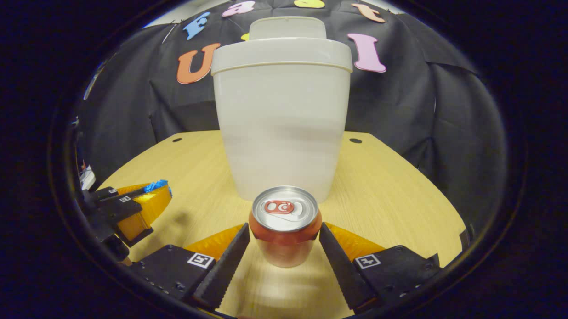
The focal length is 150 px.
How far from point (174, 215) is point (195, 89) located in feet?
2.508

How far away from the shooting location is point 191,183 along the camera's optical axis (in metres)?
0.305

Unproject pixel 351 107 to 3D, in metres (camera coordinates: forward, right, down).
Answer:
(0.617, 0.325, -0.286)

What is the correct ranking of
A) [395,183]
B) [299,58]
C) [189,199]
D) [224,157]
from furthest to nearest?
[224,157]
[395,183]
[189,199]
[299,58]

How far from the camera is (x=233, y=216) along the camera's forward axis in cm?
22.9

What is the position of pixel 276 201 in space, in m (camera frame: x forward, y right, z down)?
(0.127, -0.006, 0.043)

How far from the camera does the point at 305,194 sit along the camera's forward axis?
0.436 feet

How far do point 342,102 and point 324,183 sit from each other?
5.94 inches

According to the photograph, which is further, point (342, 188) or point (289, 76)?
point (342, 188)

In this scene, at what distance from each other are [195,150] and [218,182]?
0.899 ft

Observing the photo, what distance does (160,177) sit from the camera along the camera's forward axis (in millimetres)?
316

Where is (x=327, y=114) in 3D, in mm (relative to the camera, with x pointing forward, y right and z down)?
(175, 56, -66)

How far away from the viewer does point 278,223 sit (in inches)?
4.29

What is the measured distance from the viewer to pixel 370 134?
0.651 meters

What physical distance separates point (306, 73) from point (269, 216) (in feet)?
0.586

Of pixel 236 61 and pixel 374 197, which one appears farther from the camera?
pixel 374 197

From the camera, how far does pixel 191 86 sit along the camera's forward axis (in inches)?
24.43

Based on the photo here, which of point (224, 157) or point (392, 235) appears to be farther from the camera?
point (224, 157)

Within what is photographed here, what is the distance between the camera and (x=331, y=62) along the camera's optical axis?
13.4cm

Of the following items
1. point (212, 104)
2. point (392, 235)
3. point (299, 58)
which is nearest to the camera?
point (299, 58)

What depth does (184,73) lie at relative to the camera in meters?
0.576

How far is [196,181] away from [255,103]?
26.6cm

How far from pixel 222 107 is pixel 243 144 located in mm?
69
